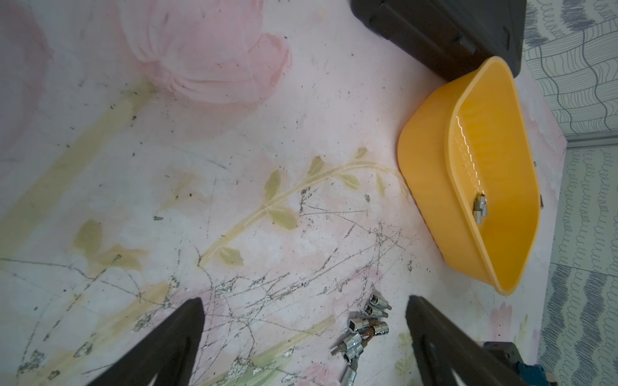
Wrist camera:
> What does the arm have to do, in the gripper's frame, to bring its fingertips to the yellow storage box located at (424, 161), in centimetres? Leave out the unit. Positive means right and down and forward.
11.7, -1.4, 13.9
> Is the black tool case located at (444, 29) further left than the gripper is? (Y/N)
N
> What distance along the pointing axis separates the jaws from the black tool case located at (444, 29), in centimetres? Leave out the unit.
18.5
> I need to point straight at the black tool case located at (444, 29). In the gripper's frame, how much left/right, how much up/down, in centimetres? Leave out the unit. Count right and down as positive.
13.3, -12.1
